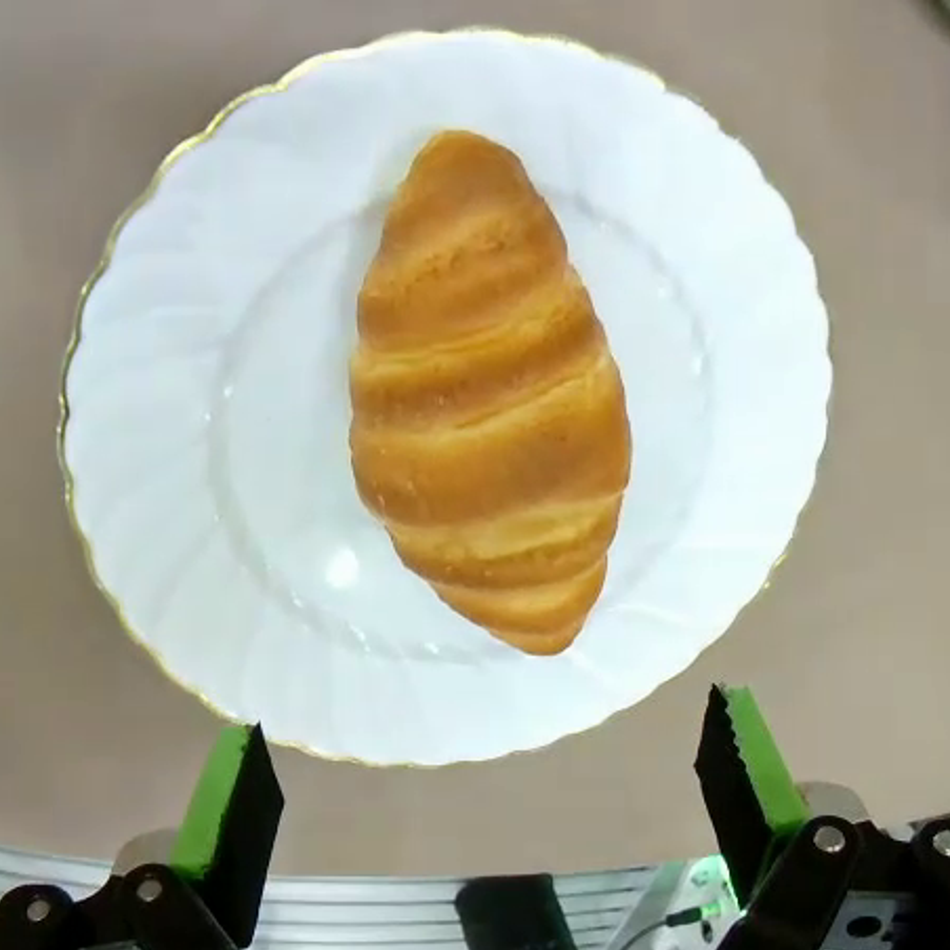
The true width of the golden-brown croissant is 0.064 meters.
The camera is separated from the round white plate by 0.189 meters.
